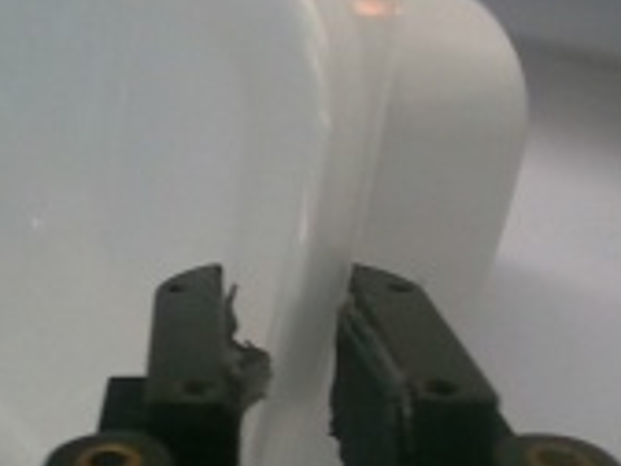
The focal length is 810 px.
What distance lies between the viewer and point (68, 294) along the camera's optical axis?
15.3cm

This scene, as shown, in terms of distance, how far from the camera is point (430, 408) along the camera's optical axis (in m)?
0.074

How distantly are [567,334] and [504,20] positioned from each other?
98 millimetres

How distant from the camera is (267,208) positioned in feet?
0.322

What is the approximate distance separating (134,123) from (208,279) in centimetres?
3.8

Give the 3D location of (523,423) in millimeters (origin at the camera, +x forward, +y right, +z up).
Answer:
(170, 43, -40)

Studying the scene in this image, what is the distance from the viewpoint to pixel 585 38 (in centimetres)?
21.9

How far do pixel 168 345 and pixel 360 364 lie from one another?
0.068ft

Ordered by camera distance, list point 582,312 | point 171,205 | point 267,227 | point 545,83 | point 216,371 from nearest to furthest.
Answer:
point 216,371, point 267,227, point 171,205, point 582,312, point 545,83

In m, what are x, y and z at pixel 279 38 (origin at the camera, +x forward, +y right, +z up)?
(0.096, -0.004, 0.023)

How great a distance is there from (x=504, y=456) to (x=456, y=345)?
0.015 m

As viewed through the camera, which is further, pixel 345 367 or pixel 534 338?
pixel 534 338

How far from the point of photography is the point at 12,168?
0.529 feet

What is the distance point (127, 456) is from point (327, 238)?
3.9 centimetres

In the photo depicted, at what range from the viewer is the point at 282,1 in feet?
0.314

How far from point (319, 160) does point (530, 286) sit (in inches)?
4.21

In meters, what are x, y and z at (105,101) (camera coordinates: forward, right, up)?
(0.133, -0.035, 0.022)

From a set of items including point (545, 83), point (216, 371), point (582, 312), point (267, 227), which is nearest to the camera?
point (216, 371)

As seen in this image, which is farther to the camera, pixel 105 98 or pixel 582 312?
pixel 582 312

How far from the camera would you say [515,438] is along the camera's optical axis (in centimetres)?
7.6

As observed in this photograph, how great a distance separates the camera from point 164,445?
6.8 centimetres

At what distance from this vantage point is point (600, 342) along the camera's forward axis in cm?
17.4

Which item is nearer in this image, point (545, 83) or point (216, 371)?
point (216, 371)
